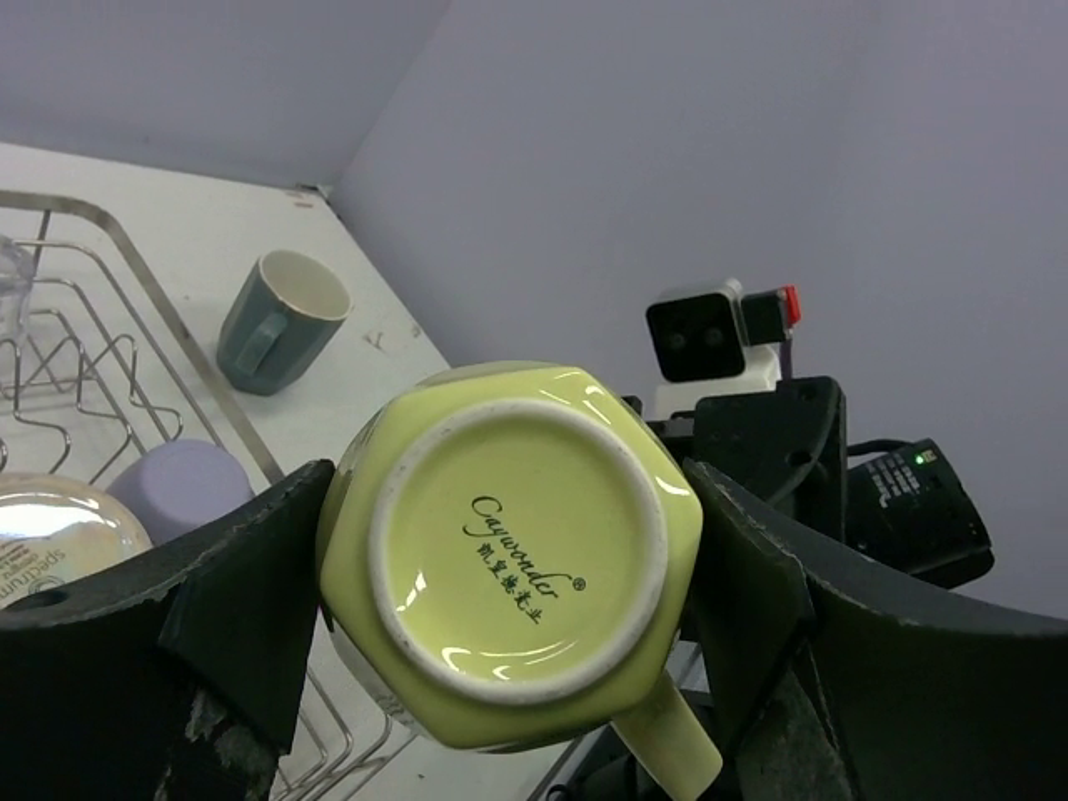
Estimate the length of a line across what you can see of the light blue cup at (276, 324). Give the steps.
Physical span ≈ 7.5 cm
Opposite edges: (237, 298), (319, 352)
Apparent span = √((319 − 237)² + (352 − 298)²) = 98 px
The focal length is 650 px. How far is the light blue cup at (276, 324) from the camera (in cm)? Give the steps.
Depth = focal length × physical span / apparent span = 650 × 7.5 / 98 = 49.7 cm
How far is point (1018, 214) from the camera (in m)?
0.566
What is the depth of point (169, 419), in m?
0.493
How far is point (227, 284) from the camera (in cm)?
63.5
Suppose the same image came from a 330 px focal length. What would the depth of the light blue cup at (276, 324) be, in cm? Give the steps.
Depth = focal length × physical span / apparent span = 330 × 7.5 / 98 = 25.3 cm
